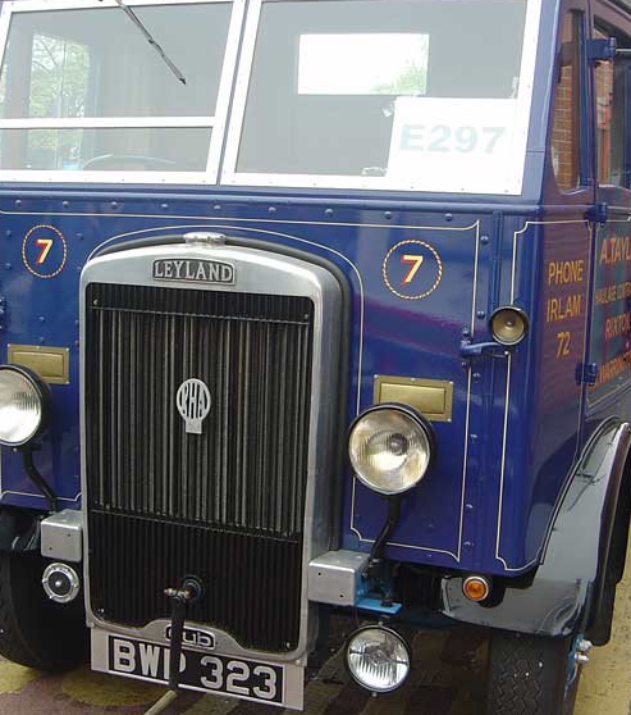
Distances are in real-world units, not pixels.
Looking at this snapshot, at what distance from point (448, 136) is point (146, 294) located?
1.13 meters

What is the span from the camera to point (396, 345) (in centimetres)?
365

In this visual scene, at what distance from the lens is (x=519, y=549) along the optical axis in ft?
11.8

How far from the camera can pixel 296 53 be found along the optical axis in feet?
12.9

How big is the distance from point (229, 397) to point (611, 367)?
1929mm

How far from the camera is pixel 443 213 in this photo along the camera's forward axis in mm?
3543

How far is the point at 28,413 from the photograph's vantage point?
3.97 m

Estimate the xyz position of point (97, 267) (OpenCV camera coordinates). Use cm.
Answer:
(-74, -31, 376)

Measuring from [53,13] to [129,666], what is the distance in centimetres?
246

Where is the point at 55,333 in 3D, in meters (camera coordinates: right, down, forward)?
(-0.95, -0.09, 4.05)

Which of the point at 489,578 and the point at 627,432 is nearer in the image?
the point at 489,578

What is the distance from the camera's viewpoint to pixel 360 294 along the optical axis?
3.66 m

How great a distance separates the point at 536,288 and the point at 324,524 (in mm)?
1034

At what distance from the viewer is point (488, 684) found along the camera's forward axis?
390 cm

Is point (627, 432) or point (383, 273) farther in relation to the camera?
point (627, 432)

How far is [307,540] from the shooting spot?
3645 millimetres

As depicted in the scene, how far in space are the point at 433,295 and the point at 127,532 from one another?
135 cm

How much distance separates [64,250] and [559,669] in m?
2.28

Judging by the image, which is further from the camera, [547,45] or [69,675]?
[69,675]

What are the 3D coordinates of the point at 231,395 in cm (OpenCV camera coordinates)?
(-28, 12, 367)

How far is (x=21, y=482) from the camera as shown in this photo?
4.17 metres
